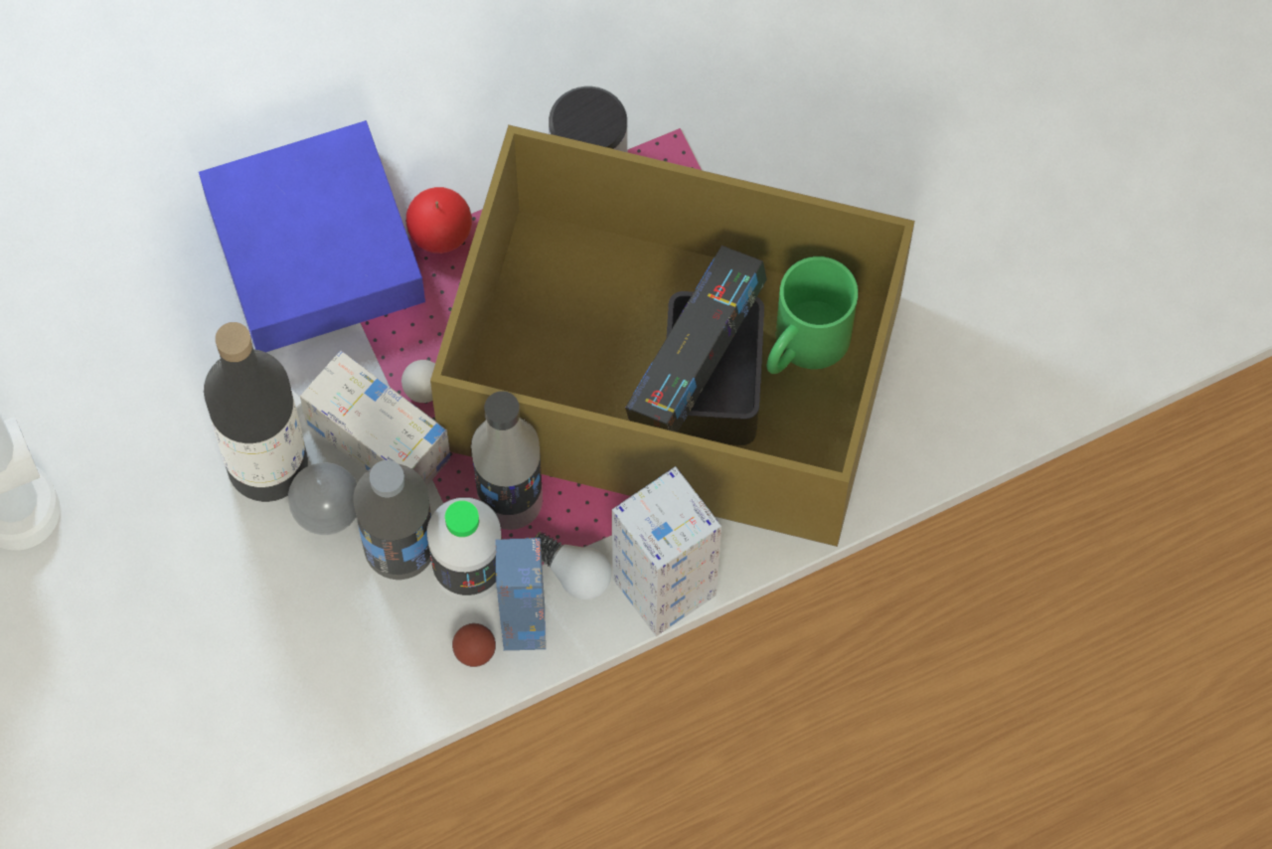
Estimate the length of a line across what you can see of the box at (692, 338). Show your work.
Real span ~ 5.2 cm
Edges: (673, 327), (722, 356)
Span in pixels = sqrt((722 - 673)**2 + (356 - 327)**2) = 57 px
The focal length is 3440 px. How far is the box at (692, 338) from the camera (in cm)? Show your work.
Distance from the camera = focal length * real span / span in pixels = 3440 * 5.2 / 57 = 313.8 cm
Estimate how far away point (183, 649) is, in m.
3.13
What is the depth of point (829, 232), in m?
3.15
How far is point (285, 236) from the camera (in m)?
3.21
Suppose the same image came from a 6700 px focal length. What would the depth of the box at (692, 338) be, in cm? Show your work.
Distance from the camera = focal length * real span / span in pixels = 6700 * 5.2 / 57 = 611.2 cm
